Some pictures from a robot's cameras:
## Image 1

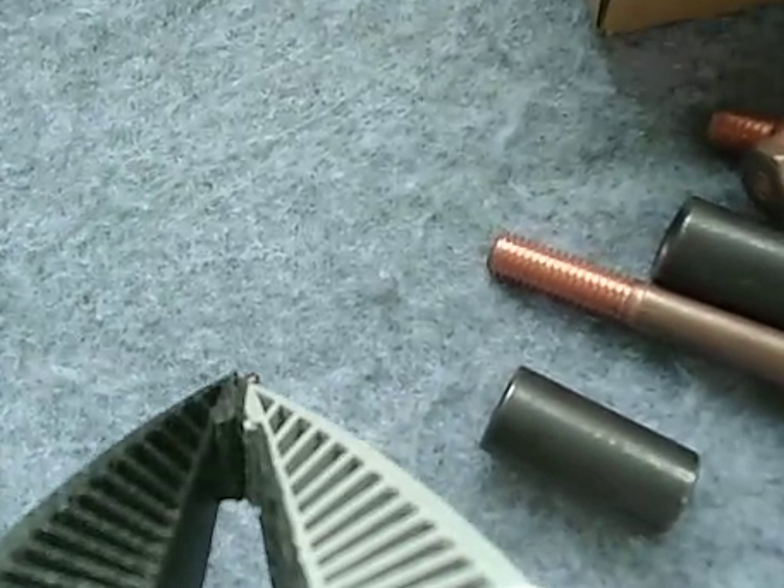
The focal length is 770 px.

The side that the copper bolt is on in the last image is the right.
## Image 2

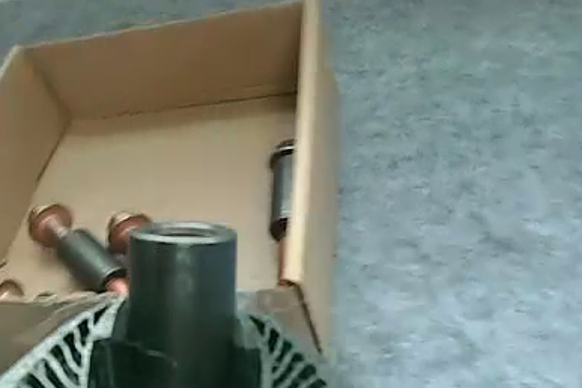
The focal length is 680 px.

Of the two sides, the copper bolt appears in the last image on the left.
